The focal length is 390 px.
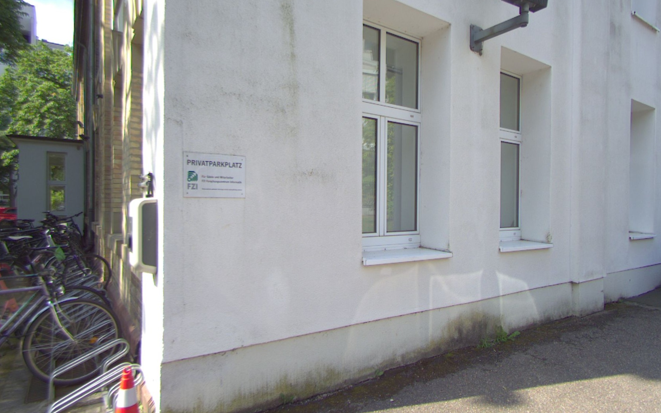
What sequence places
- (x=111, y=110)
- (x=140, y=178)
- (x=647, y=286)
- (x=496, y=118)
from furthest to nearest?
1. (x=111, y=110)
2. (x=140, y=178)
3. (x=647, y=286)
4. (x=496, y=118)

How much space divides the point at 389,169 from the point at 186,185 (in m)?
3.29

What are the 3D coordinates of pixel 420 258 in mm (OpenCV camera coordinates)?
(859, 470, 3677)

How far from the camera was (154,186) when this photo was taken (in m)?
7.18

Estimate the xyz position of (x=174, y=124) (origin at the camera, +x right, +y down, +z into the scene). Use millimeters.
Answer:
(-2722, -1374, 6815)

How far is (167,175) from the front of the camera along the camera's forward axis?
675cm

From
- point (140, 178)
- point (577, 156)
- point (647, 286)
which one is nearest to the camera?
point (577, 156)

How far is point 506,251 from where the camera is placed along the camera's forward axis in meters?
4.52

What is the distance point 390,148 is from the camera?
3.44m

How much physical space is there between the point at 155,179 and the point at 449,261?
5.50m

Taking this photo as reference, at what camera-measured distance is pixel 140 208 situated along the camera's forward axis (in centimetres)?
920

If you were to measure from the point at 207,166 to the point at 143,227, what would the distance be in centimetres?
409

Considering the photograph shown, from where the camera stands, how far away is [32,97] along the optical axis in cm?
2924

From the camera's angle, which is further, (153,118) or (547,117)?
(153,118)

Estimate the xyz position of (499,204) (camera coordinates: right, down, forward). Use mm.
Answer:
(1938, -22, 4403)

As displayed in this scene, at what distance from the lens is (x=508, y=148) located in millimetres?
4463

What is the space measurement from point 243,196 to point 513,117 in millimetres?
3251

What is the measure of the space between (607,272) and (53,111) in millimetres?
36786

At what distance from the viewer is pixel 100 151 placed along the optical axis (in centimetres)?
1527

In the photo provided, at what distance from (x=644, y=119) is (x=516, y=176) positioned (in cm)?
542

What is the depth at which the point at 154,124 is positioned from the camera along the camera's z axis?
706cm

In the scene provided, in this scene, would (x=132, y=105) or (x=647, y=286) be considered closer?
(x=647, y=286)
